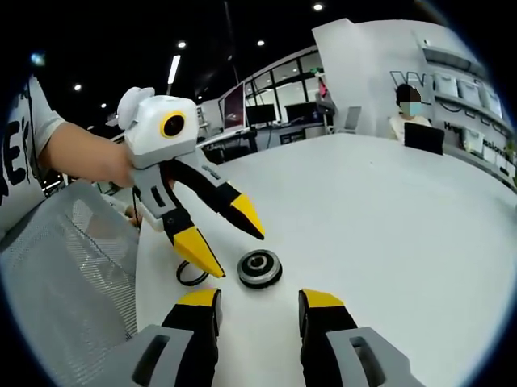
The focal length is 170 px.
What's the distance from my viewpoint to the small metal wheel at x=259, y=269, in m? 0.150 m
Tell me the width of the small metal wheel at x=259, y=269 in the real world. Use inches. 1.6 in
